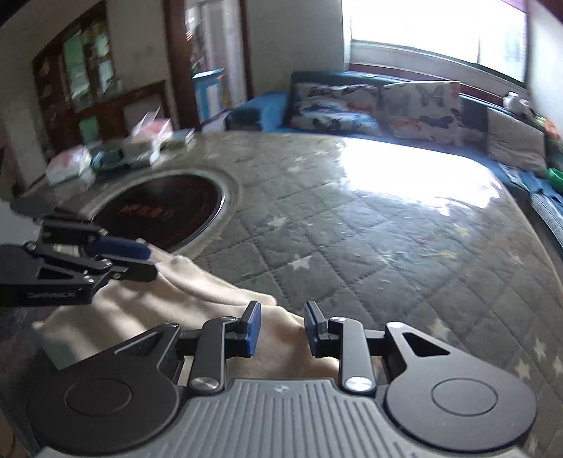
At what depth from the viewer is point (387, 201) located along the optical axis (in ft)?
1.095

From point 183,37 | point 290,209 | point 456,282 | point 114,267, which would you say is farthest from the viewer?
point 183,37

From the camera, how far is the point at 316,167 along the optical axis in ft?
1.367

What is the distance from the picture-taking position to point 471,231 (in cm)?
27.7

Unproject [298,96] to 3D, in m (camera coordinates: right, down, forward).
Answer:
(0.124, -1.073, 1.687)

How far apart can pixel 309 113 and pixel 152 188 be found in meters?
1.463

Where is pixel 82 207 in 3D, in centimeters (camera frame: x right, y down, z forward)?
(-37.7, -6.8, 38.6)

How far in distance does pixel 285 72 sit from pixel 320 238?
2.038 meters

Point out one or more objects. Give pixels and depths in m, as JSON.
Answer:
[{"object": "garment", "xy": [140, 310], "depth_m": 0.179}]

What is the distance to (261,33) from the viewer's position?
160.1 cm

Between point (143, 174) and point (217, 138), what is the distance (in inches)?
7.98

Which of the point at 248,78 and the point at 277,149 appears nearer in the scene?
the point at 277,149

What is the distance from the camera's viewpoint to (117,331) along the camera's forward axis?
0.159m

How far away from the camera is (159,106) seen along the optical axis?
2.151 m

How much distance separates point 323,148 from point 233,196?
22.9cm

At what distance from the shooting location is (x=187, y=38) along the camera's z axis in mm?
1856

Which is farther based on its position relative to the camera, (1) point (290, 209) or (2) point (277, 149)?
(2) point (277, 149)

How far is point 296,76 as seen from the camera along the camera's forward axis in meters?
1.720
